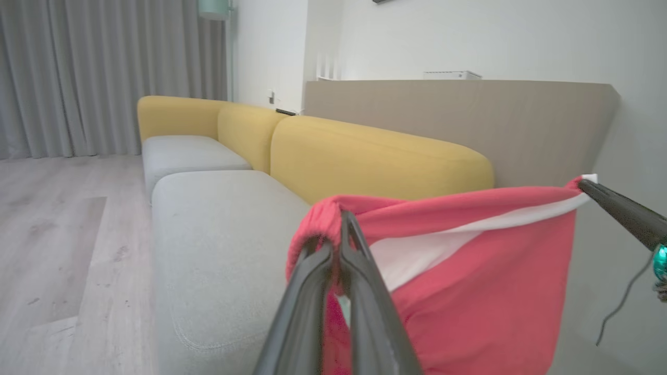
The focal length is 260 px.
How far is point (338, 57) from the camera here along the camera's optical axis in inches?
69.01

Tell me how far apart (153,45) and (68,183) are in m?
1.641

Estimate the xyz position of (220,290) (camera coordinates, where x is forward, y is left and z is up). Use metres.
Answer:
(0.535, 0.239, -0.193)

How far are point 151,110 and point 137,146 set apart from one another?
89.4 centimetres

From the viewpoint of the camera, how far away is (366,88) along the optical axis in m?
1.256

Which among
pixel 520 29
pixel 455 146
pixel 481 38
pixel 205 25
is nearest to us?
pixel 455 146

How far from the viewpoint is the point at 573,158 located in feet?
2.182

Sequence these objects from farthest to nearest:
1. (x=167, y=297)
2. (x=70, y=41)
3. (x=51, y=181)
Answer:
(x=70, y=41) → (x=51, y=181) → (x=167, y=297)

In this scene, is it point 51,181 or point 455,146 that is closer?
point 455,146

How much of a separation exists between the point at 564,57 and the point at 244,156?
1723 mm

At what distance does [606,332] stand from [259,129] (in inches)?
70.27

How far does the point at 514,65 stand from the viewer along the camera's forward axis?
3.131 ft

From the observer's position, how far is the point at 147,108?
209.1cm

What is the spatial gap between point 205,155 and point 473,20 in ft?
5.249

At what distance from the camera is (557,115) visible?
2.244 feet

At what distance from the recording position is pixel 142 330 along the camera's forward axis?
0.793 meters

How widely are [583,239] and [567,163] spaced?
347 mm

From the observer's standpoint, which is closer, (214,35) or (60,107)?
(60,107)

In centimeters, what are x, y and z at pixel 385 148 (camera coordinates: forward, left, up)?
(83.2, -16.9, 16.5)

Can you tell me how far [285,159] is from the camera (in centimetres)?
133.7

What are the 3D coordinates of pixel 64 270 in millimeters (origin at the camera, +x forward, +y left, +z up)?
(987, 1101, -292)

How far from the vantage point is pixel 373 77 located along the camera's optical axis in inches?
60.53
